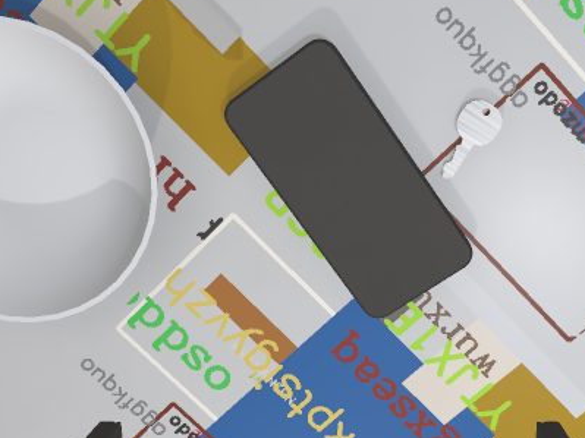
Q: is the bowl at (15, 170) further away than 50 cm from cam
A: No.
Q: is the phone at (348, 179) further away than 20 cm from cam
A: Yes.
Q: is the key at (472, 132) further away than 20 cm from cam
A: Yes.
Q: is the point at (131, 309) further away than 20 cm from cam
A: Yes.
Q: is the point at (85, 283) further away than 19 cm from cam
A: Yes.
Q: is the point at (186, 188) further away than 20 cm from cam
A: Yes.
Q: how far away is the point at (395, 16) from the camera in this shot
I need it in centimetres.
A: 31.6 cm.
